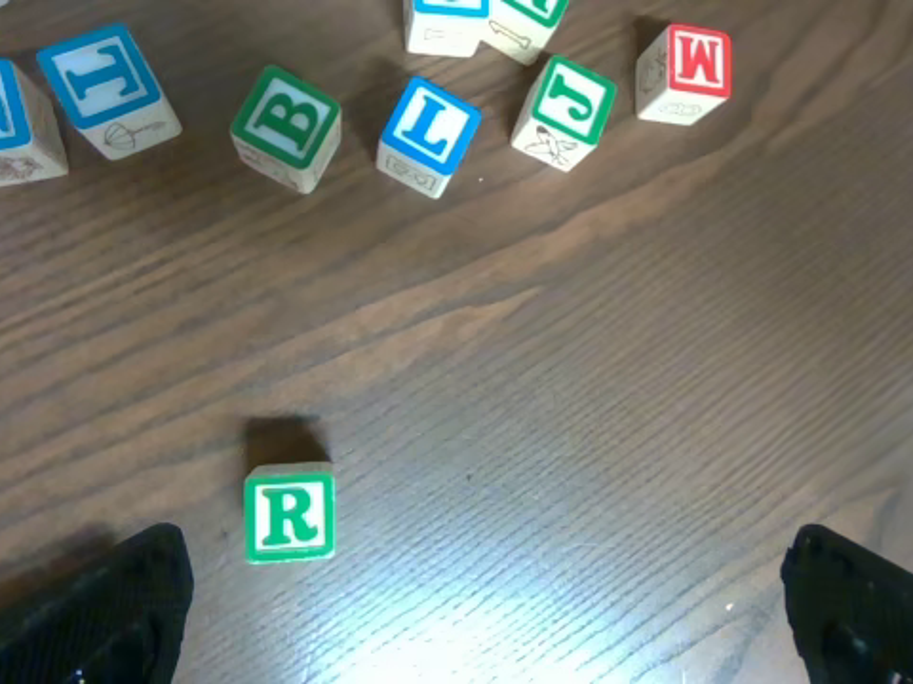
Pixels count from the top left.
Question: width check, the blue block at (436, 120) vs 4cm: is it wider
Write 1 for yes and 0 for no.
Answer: 0

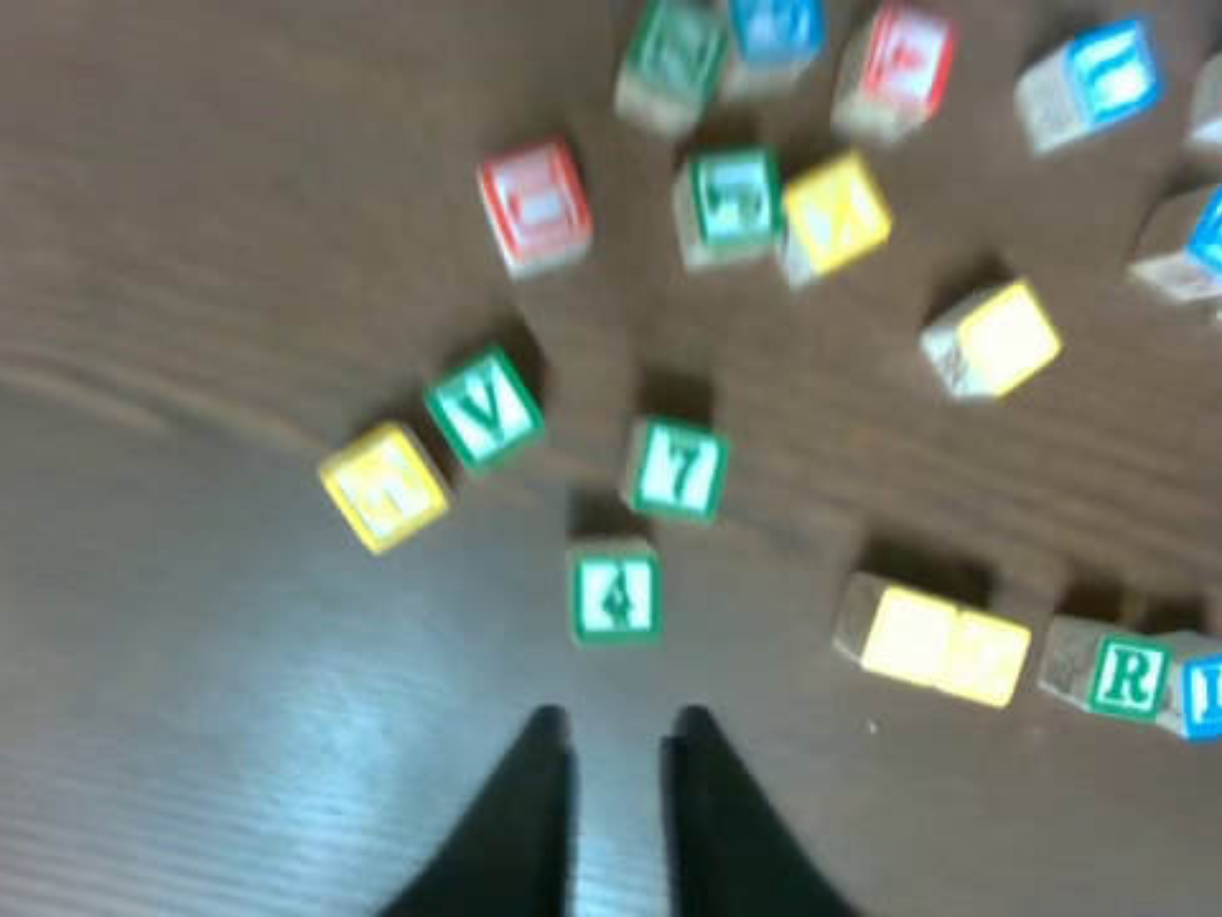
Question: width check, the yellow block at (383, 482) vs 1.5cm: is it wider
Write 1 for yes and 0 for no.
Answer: 1

